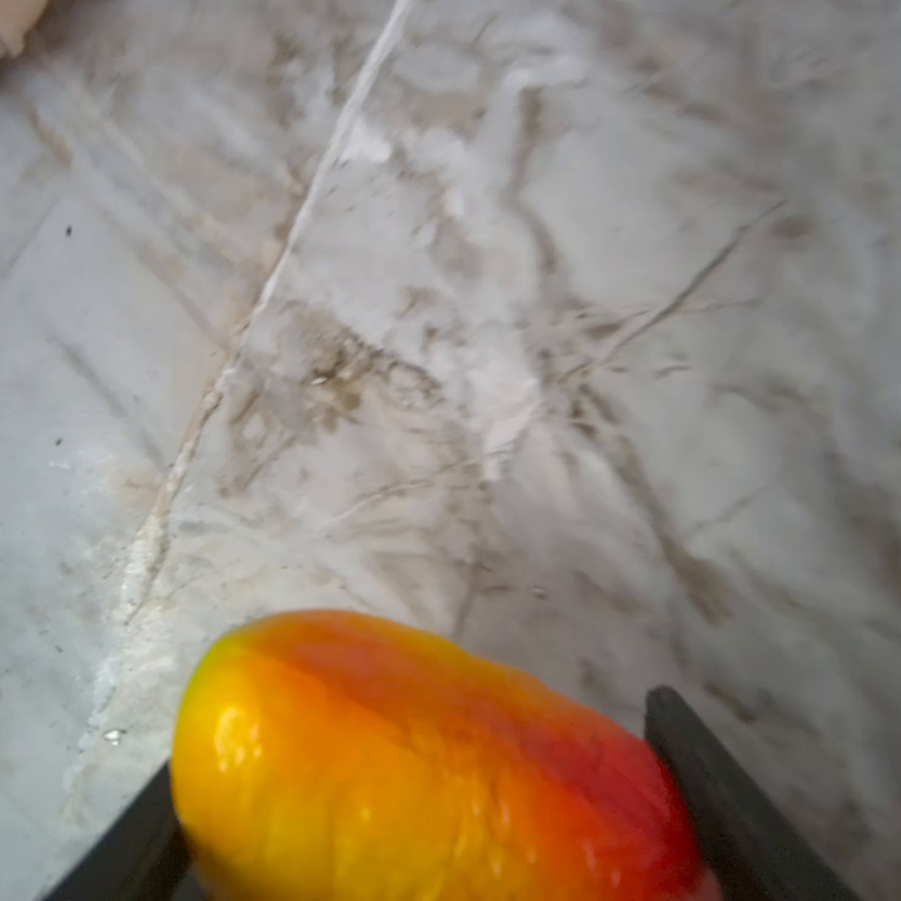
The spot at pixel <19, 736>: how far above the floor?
0.0 centimeters
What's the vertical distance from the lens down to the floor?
17.5 centimeters
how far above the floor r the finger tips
7.1 centimeters
